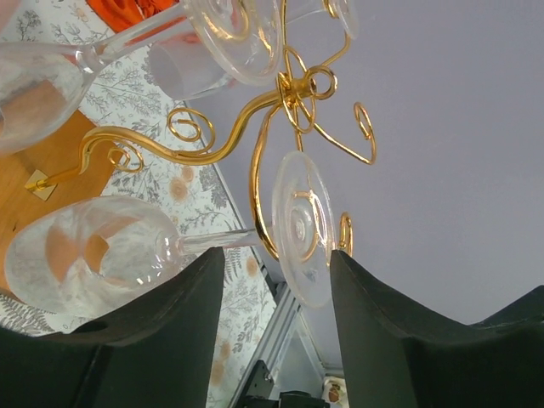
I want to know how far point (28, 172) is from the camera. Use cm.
~37.5 centimeters
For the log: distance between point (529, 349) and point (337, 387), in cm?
~98.9 centimeters
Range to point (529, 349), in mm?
~34 millimeters
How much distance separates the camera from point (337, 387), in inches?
~35.6 inches
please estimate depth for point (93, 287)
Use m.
~0.201 meters
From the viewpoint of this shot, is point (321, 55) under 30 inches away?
yep
